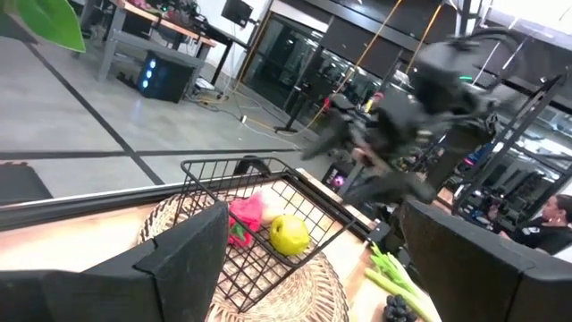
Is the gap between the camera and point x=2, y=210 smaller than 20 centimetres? No.
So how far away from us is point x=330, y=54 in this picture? 452.5 centimetres.
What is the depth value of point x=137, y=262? 6.3 centimetres.
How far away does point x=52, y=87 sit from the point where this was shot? 228.7 centimetres.
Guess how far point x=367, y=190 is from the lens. 34.5 centimetres.
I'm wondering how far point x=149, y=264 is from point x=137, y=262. 0.3 centimetres.
